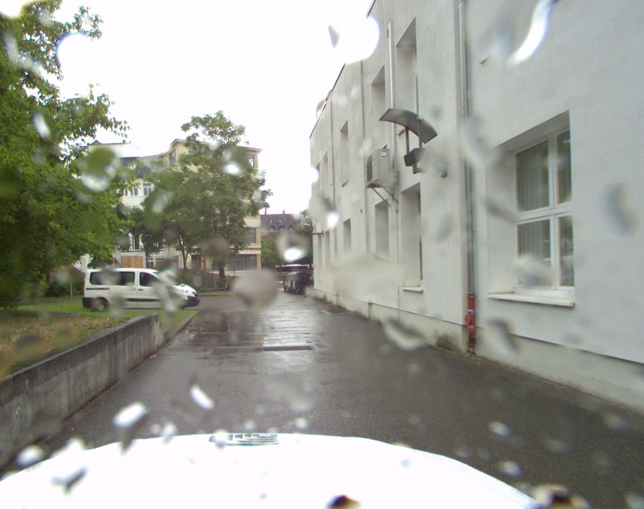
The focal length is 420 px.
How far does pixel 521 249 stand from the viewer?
7.62 metres

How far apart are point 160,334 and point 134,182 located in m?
3.34

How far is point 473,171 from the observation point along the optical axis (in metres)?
7.79

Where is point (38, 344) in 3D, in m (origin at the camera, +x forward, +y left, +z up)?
(4.27, 3.26, -1.02)

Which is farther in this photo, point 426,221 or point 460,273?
point 426,221

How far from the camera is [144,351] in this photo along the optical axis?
729 centimetres

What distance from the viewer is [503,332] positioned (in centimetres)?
708

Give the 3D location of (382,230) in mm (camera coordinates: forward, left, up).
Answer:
(12737, -1609, 672)

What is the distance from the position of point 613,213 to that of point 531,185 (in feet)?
8.03

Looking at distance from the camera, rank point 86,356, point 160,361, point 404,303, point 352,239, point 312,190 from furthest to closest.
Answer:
point 312,190 > point 352,239 > point 404,303 > point 160,361 > point 86,356

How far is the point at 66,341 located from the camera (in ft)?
15.2

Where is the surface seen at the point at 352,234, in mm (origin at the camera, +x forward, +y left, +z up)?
(15226, -936, 660)

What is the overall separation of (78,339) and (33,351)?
1.03 m

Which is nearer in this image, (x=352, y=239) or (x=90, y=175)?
(x=90, y=175)

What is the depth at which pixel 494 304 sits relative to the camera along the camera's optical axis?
23.7 ft

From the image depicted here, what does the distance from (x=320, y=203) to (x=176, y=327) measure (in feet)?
41.1

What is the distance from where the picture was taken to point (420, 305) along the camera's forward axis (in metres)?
9.61

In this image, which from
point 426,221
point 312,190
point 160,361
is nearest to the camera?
point 160,361

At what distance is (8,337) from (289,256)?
71384 mm

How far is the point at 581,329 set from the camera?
18.2 feet

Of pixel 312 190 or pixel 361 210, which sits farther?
pixel 312 190

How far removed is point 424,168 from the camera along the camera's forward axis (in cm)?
933

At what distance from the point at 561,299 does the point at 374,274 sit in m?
6.92
